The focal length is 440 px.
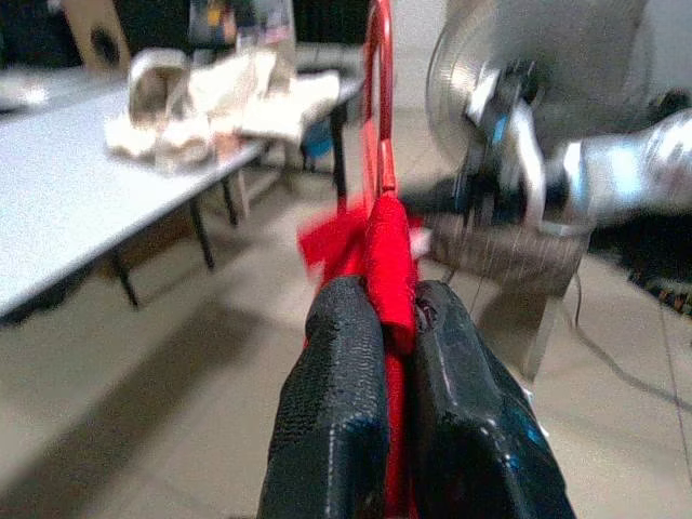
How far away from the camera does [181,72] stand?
0.811 meters

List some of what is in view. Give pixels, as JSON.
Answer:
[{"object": "hanger", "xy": [376, 96]}]

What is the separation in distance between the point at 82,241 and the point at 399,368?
578 millimetres

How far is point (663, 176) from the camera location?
1.055ft

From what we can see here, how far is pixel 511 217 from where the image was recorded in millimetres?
328

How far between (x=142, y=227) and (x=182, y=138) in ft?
0.639

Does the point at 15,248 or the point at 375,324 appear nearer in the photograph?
the point at 375,324

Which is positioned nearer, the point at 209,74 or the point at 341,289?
the point at 341,289

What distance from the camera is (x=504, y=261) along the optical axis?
41.49 inches

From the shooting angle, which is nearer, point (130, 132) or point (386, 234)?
point (386, 234)

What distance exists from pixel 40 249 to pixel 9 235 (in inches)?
2.81

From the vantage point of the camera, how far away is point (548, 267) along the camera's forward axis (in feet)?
3.297

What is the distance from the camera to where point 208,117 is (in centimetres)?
86.6

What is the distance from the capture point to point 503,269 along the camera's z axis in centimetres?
106.9

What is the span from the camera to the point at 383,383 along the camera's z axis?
0.062 m

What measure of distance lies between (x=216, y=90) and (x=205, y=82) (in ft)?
0.097

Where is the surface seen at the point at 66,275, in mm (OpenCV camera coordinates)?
(-314, 16, 485)

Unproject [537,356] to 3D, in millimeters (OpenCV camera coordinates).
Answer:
(498, 251, 1138)
